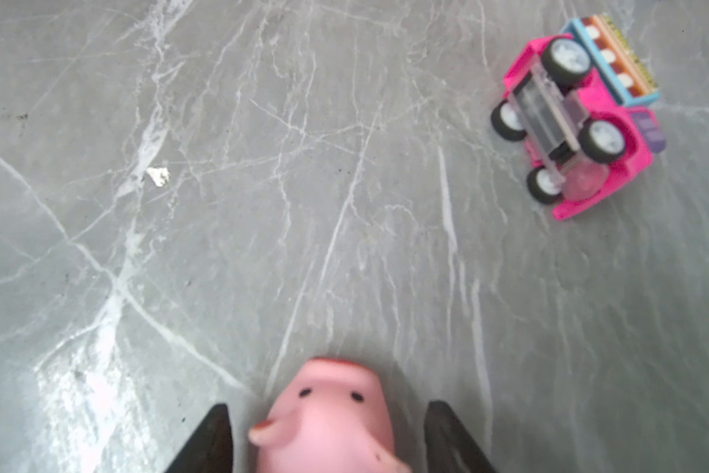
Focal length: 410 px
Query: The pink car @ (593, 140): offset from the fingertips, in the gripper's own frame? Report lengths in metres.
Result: 0.068 to the right, then 0.051 up, then 0.035 forward
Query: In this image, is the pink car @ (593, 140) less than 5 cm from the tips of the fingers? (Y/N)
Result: N.
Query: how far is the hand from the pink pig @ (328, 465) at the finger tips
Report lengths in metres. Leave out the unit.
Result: 0.012
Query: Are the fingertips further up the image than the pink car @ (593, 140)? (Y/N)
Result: N.
